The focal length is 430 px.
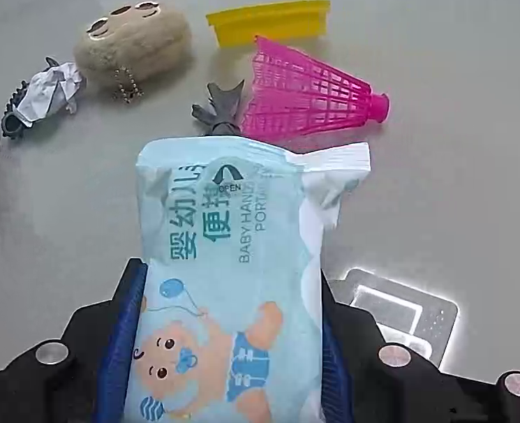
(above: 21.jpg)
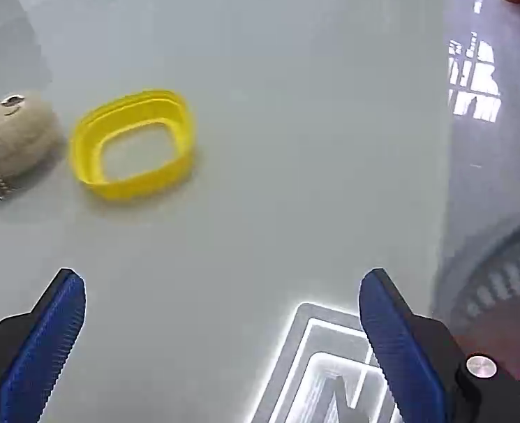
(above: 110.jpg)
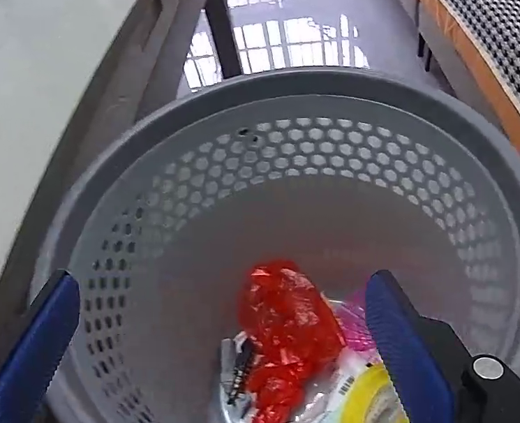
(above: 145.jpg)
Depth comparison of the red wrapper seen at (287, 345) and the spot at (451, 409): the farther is the red wrapper seen at (287, 345).
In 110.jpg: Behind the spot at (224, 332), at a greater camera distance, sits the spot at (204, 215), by 1.5in.
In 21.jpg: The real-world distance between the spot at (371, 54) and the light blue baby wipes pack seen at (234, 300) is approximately 7.7in.
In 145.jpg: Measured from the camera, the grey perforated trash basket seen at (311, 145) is 12.0in away.
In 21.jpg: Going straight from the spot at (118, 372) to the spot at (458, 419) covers 2.7in.
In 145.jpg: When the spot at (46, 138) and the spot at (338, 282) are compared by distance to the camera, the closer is the spot at (46, 138).
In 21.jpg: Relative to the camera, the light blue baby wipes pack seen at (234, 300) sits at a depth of 3.9in.
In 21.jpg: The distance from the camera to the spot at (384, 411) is 2.8in.
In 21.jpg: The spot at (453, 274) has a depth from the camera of 6.4in.
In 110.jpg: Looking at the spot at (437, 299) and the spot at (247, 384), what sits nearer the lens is the spot at (247, 384).
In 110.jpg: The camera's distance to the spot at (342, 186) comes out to 8.4in.
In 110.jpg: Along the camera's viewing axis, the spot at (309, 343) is 6.6in out.
